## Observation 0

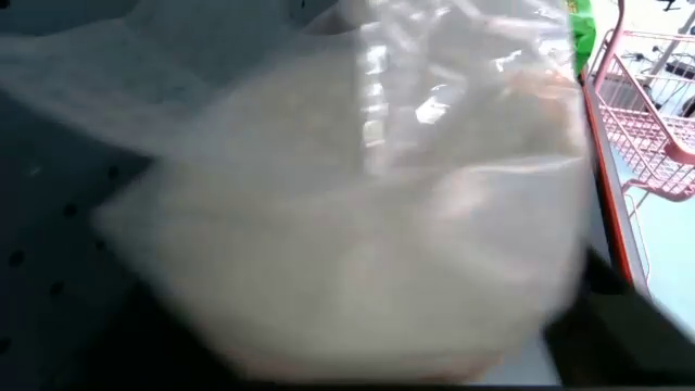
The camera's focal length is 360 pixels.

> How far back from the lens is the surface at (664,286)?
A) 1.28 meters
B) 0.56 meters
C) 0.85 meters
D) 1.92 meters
A) 1.28 meters
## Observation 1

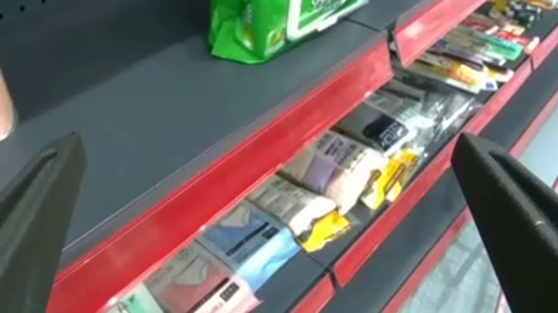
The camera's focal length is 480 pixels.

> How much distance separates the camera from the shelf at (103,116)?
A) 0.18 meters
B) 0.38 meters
B) 0.38 meters
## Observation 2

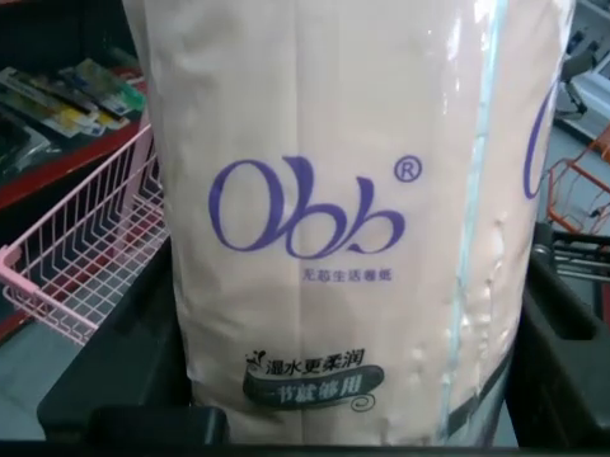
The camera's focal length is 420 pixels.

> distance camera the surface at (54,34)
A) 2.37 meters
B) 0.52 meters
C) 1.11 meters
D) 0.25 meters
C) 1.11 meters
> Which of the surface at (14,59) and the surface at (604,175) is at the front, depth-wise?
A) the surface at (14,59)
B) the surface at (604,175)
A) the surface at (14,59)
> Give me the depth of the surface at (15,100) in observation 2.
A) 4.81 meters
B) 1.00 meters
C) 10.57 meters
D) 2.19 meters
B) 1.00 meters
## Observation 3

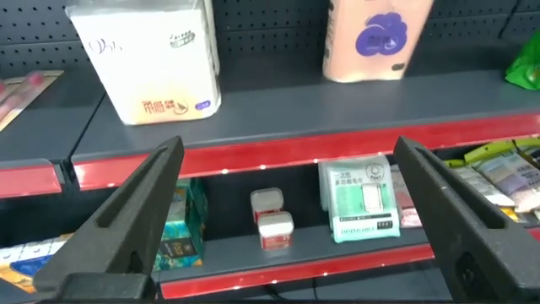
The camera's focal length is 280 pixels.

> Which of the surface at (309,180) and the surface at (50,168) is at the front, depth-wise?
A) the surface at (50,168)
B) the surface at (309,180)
A) the surface at (50,168)
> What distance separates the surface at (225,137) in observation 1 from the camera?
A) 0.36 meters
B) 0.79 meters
A) 0.36 meters
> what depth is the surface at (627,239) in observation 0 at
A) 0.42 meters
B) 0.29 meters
B) 0.29 meters
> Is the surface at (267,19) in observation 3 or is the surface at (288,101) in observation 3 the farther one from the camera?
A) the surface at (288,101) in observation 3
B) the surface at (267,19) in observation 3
B) the surface at (267,19) in observation 3
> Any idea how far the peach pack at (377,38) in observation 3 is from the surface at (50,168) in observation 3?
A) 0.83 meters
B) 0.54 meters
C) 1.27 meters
B) 0.54 meters
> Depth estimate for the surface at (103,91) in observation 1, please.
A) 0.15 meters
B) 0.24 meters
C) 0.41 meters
C) 0.41 meters
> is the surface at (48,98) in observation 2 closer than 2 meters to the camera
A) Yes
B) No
A) Yes
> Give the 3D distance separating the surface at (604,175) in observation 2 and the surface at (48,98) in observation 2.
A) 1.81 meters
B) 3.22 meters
B) 3.22 meters
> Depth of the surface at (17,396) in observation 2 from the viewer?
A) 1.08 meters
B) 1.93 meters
A) 1.08 meters
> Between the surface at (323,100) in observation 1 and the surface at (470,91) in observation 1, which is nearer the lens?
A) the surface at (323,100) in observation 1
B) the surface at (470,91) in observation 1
A) the surface at (323,100) in observation 1
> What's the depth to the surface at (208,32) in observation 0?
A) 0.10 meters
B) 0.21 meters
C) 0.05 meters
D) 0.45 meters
B) 0.21 meters
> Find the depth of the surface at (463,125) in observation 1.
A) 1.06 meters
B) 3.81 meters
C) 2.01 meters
A) 1.06 meters
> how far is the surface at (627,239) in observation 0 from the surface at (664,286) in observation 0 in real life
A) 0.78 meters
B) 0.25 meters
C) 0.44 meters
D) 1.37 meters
D) 1.37 meters
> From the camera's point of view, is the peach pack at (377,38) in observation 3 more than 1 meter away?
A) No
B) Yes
A) No
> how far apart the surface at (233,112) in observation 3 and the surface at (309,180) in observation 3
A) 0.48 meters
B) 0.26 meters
A) 0.48 meters
